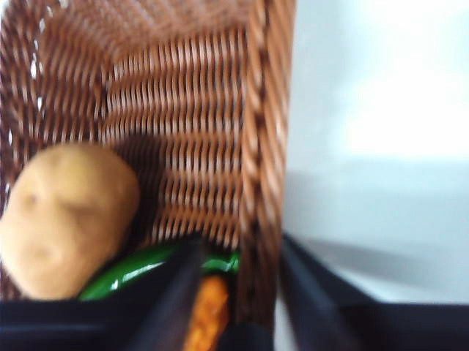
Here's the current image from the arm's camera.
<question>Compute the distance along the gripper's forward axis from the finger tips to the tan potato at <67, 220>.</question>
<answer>About 4.4 cm</answer>
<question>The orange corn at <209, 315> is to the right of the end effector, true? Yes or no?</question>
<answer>No</answer>
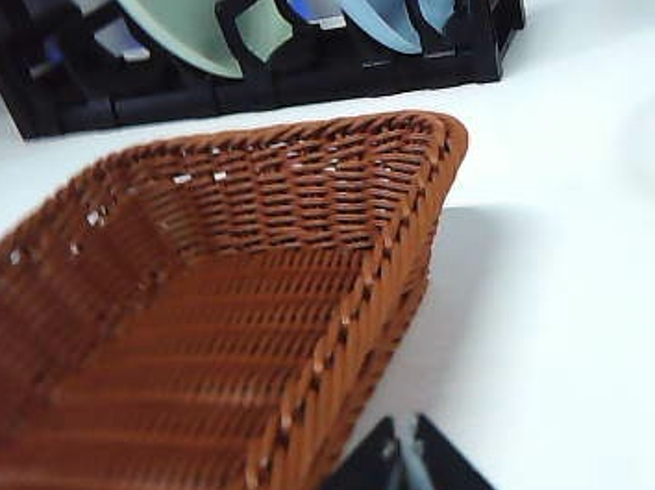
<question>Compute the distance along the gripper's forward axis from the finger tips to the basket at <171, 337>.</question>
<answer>About 24.7 cm</answer>
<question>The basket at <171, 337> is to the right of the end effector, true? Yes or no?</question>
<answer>No</answer>
